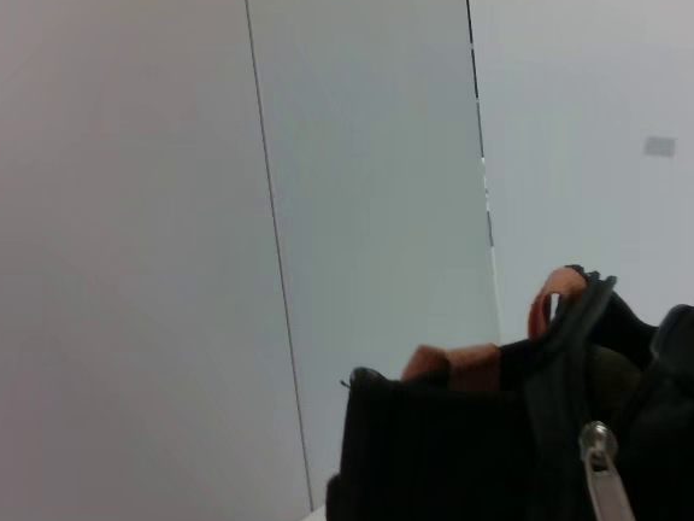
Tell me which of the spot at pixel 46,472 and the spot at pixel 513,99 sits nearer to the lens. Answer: The spot at pixel 46,472.
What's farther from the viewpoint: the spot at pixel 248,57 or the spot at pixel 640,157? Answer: The spot at pixel 640,157.
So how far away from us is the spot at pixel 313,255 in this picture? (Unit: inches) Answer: 23.5 inches.
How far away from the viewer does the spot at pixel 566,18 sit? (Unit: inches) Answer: 30.7 inches.
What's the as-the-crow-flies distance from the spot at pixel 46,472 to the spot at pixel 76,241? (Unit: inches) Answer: 5.1 inches.
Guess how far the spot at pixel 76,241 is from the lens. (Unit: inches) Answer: 16.7 inches.
